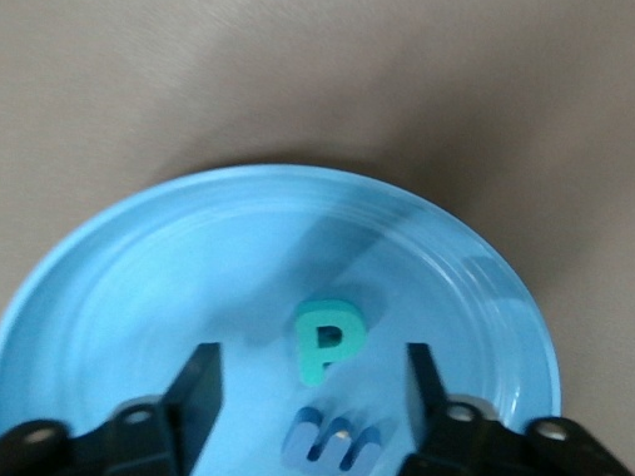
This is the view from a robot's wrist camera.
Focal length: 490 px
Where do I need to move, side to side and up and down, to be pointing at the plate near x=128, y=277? Left by 0.063 m, then up by 0.029 m
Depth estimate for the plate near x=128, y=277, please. 0.165 m
